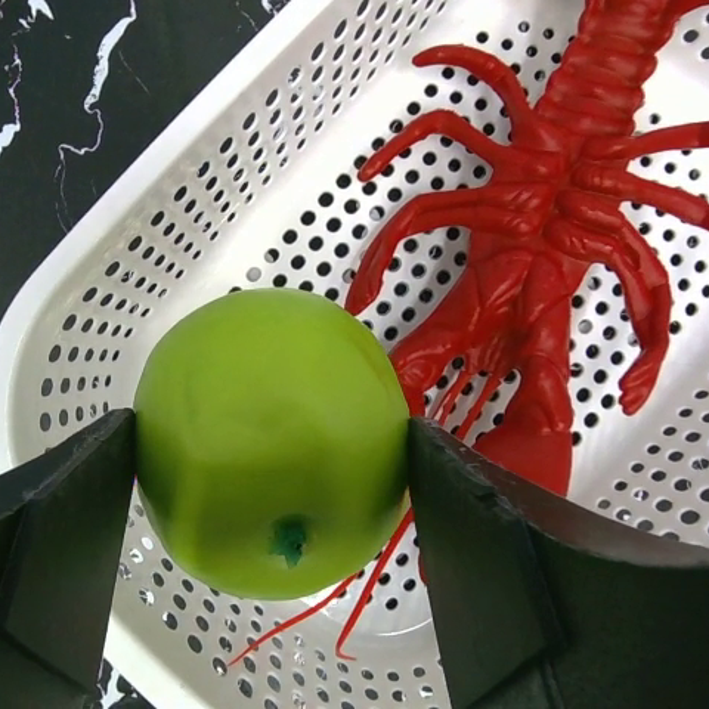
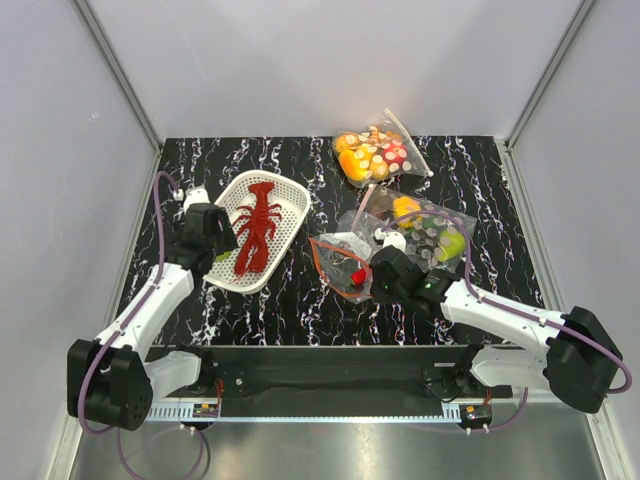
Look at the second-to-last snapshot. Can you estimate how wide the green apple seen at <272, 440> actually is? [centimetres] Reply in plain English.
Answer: roughly 6.2 centimeters
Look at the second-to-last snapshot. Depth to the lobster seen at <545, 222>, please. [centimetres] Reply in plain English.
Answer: Maybe 22.6 centimeters.
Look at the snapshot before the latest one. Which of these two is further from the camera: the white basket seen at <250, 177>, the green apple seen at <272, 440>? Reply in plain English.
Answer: The white basket sits farther back.
